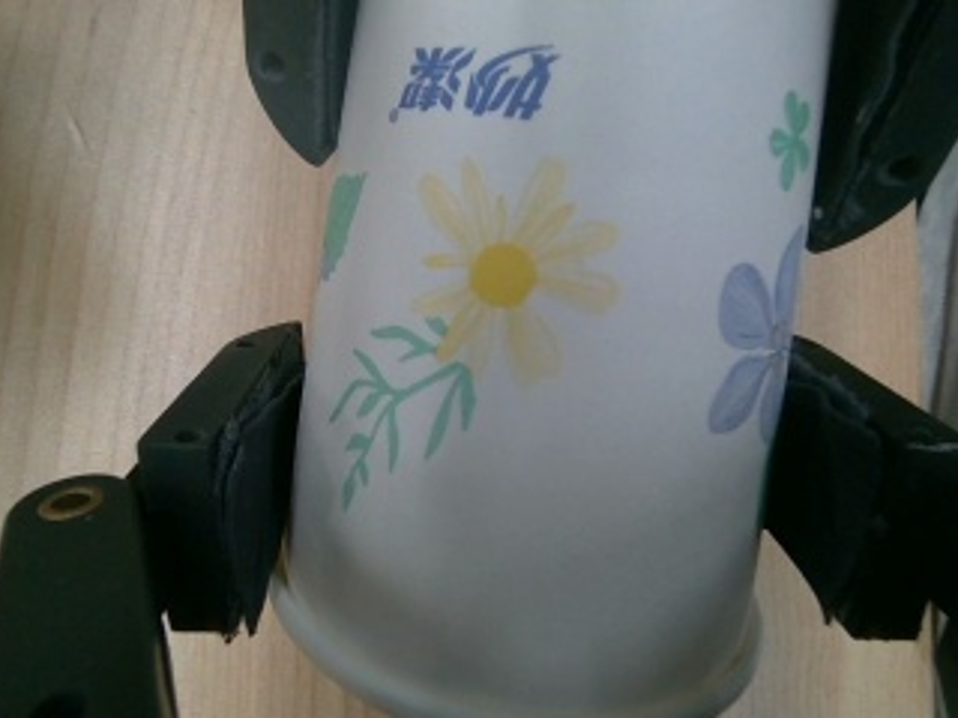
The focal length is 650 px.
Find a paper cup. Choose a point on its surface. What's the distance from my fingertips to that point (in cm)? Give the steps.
Where the fingertips would meet: at (504, 402), depth ~ 11.4 cm
Paper cup: at (570, 201), depth ~ 5.4 cm
Ahead = object depth - fingertip depth = 5.4 - 11.4 = -6.0 cm
Right of the fingertips ~ 0.1 cm
Down from the fingertips ~ -2.1 cm
Distance = sqrt(ahead**2 + right**2 + down**2) = sqrt((-6.0)**2 + 0.1**2 + (-2.1)**2) = 6.4 cm
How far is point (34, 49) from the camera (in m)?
0.14
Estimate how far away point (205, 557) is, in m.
0.06
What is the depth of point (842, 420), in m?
0.07
